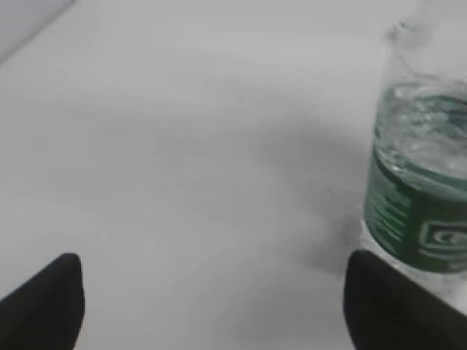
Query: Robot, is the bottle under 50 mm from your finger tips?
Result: no
